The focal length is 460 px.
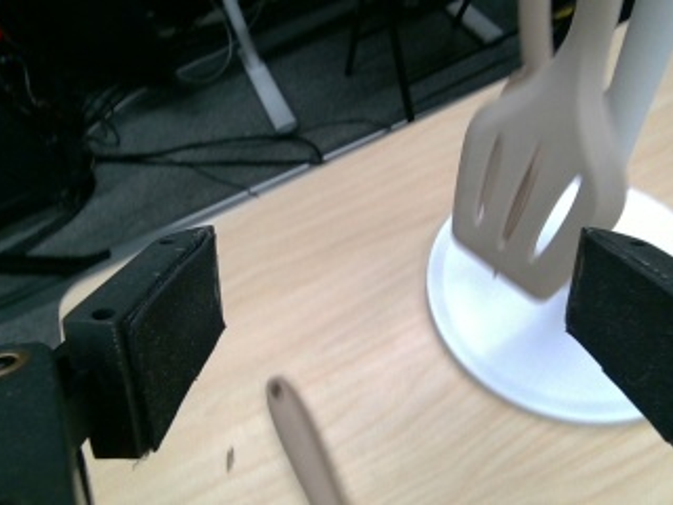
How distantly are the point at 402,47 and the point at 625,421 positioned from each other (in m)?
1.530

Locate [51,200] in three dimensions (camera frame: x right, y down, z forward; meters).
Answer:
(-0.874, -0.159, 1.446)

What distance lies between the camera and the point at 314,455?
0.298 metres

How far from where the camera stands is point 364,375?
0.335m

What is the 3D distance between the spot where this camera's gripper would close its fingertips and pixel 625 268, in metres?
0.047

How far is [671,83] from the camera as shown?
43.2cm

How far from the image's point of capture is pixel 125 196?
144.2 centimetres

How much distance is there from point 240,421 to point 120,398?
11.25 inches

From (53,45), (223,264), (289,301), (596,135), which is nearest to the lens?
(596,135)

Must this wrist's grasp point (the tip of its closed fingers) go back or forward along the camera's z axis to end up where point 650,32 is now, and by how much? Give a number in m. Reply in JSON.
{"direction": "forward", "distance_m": 0.055}

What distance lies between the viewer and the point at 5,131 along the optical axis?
49.54 inches

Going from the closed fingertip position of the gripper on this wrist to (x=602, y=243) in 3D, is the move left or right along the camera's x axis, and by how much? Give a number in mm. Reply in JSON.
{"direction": "right", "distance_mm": 38}

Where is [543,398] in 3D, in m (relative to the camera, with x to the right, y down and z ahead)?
(0.136, 0.096, 0.291)

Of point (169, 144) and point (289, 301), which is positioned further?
point (169, 144)

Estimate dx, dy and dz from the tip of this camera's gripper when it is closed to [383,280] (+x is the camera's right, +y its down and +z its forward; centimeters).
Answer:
(2.2, 1.7, 26.4)

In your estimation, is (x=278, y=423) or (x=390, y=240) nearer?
(x=278, y=423)

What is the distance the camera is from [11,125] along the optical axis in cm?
125.5

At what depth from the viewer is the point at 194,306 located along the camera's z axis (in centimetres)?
9.3

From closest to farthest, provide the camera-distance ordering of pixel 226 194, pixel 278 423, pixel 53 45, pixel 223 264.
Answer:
1. pixel 278 423
2. pixel 223 264
3. pixel 226 194
4. pixel 53 45

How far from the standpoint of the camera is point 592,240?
0.094 metres

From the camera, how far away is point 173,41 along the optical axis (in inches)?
74.07

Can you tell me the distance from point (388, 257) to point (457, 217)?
0.472 ft

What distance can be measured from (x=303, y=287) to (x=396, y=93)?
3.986 ft

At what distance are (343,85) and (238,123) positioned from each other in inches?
14.67

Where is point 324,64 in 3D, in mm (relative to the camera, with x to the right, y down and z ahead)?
(-39, -667, 1613)

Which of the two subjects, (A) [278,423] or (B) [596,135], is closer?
(B) [596,135]

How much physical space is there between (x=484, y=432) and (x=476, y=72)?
1.363m
